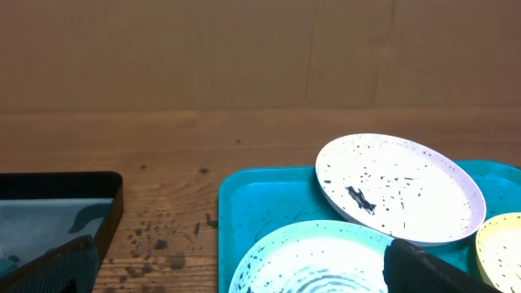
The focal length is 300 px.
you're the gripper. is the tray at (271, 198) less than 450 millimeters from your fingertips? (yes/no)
yes
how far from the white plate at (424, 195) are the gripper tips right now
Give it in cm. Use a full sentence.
The distance separating the white plate at (424, 195) from the fingertips is 34.1 centimeters.
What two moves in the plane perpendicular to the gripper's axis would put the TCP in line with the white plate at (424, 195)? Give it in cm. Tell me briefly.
Move the gripper 22.1 centimeters right and 13.6 centimeters down.
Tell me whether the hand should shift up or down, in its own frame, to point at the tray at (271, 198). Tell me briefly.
Move the gripper down.
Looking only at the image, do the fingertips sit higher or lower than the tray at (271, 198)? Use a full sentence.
In the image, the fingertips appear lower than the tray at (271, 198).
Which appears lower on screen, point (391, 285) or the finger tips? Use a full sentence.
In the camera image, point (391, 285) appears lower than the finger tips.
